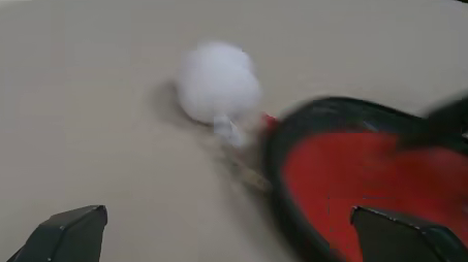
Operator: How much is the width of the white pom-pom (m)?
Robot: 0.054
